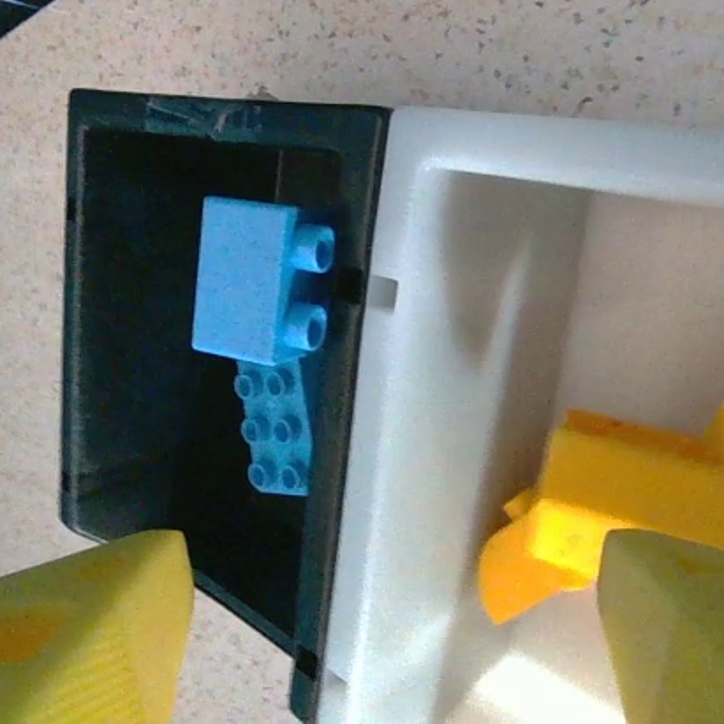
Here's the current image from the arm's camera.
Question: Where do I need to move, side to side and up and down, to be pointing at the legos at (x=249, y=280) in centimeters?
Answer: The lateral and vertical move bringing the gripper in line with the legos at (x=249, y=280) is 2.8 centimetres left and 1.7 centimetres up.

Question: find the forward offset of the legos at (x=249, y=280) from the fingertips along the gripper's axis
(Unit: centimeters)
Answer: The forward distance from the fingertips along the tool axis to the legos at (x=249, y=280) is 5.6 centimetres.

